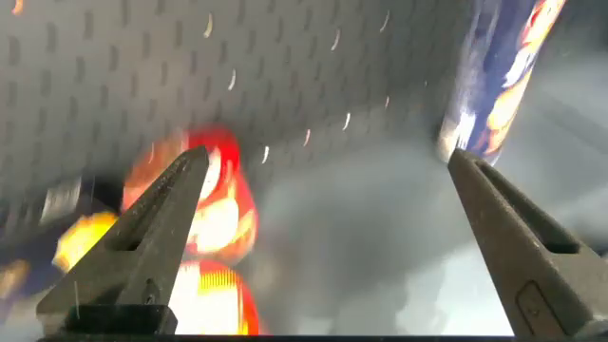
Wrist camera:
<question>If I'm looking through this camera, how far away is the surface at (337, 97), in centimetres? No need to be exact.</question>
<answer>32</answer>
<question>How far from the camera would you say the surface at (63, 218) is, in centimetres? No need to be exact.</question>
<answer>26</answer>
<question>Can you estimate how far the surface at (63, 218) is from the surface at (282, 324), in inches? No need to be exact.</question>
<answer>8</answer>
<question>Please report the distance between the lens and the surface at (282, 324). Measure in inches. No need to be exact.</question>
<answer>10</answer>
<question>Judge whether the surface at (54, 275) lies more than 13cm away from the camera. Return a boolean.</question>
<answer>True</answer>
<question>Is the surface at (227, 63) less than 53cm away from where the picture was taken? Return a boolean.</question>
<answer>True</answer>
